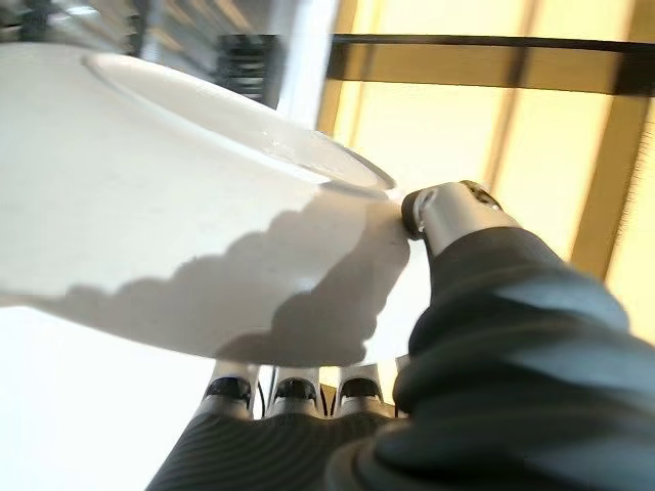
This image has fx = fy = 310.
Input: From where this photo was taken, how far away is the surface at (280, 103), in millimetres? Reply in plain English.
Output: From where the picture was taken, the surface at (280, 103) is about 421 millimetres away.
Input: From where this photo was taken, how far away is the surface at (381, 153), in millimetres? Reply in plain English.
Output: From where the picture was taken, the surface at (381, 153) is about 563 millimetres away.
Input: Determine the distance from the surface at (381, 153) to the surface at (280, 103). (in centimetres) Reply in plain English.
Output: Taking depth into account, the surface at (381, 153) and the surface at (280, 103) are 21.4 centimetres apart.
